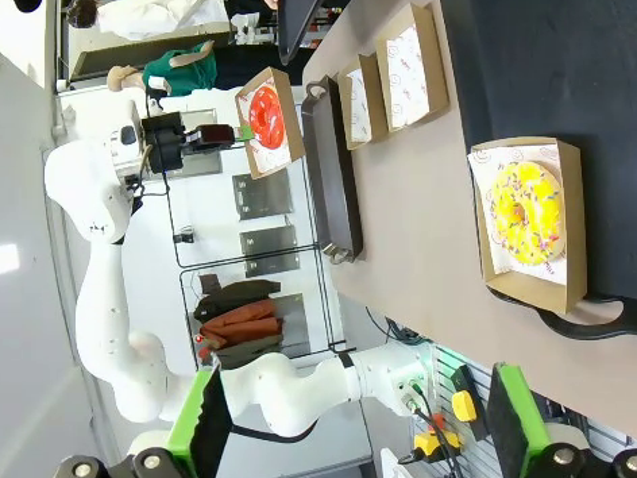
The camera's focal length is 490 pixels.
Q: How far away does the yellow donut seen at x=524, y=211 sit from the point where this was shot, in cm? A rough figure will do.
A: Maybe 40cm.
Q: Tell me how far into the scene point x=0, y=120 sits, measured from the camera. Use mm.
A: Looks like 2955mm.
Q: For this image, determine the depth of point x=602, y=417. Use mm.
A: 370mm.
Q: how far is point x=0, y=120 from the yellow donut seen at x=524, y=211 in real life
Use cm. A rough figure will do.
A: Around 365cm, point to point.
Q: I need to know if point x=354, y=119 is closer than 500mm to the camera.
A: Nope.
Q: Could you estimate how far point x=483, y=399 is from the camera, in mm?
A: 875mm, roughly.
